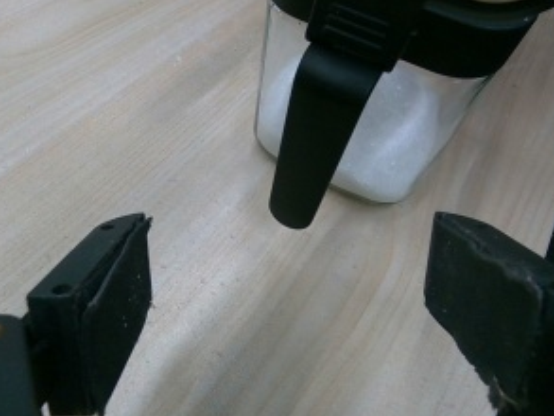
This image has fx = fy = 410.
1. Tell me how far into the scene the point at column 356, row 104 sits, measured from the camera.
99 millimetres.
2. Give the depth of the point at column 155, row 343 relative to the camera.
127 millimetres.
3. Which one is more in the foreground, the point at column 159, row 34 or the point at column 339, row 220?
The point at column 339, row 220.
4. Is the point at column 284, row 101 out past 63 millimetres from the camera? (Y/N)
Y.
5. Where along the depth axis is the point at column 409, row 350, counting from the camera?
138 millimetres.
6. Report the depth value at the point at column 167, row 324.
131 millimetres.
